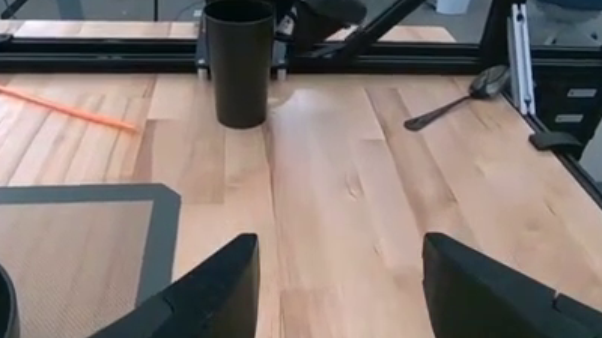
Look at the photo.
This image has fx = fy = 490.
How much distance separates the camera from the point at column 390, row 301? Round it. Roughly 39 cm.
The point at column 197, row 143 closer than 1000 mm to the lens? Yes.
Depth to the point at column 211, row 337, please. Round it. Roughly 7 cm.
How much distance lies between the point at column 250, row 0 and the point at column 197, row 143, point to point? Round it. Roughly 17 cm.
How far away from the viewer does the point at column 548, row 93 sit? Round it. Roughly 75 cm.
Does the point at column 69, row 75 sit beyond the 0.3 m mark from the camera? Yes.
